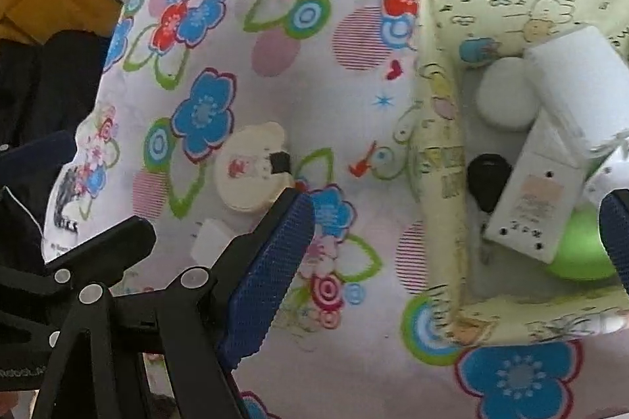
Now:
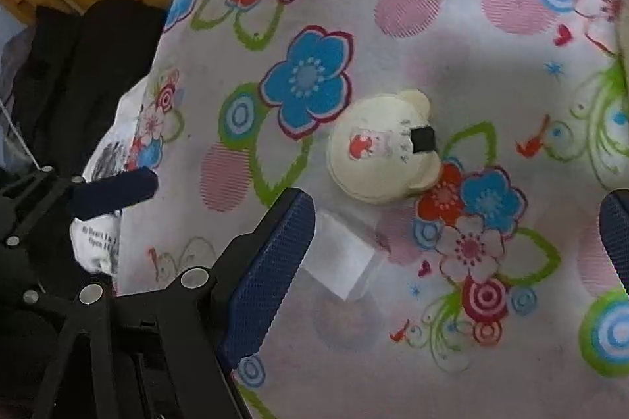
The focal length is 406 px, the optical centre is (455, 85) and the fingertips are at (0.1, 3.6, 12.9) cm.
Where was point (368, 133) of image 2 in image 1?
[241, 158]
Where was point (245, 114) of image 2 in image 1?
[162, 144]
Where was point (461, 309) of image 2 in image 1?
[310, 298]
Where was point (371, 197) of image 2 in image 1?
[243, 208]
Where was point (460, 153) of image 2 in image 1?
[307, 173]
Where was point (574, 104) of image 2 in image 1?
[397, 130]
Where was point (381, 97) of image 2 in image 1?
[251, 128]
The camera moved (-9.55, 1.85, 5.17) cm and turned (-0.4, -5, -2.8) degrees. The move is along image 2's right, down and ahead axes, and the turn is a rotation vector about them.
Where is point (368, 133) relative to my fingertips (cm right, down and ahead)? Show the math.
Same point in image 1: (241, 158)
Lens distortion: too large to triangulate
Depth ≈ 26.2 cm
Right of the camera ≈ -5.8 cm
Down from the camera ≈ 3.2 cm
Offset = (right, down, depth) − fingertips = (-5.8, 3.2, 26.2) − (0.1, 3.6, 12.9) = (-5.9, -0.4, 13.3) cm
If I closed now, would that point be between the fingertips? no
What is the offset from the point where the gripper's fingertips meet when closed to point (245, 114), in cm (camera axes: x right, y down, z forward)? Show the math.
Same point in image 1: (162, 144)
Lens distortion: too large to triangulate
Depth ≈ 29.6 cm
Right of the camera ≈ -17.0 cm
Down from the camera ≈ 2.4 cm
Offset = (right, down, depth) − fingertips = (-17.0, 2.4, 29.6) − (0.1, 3.6, 12.9) = (-17.1, -1.2, 16.7) cm
If I closed now, would that point be between the fingertips? no
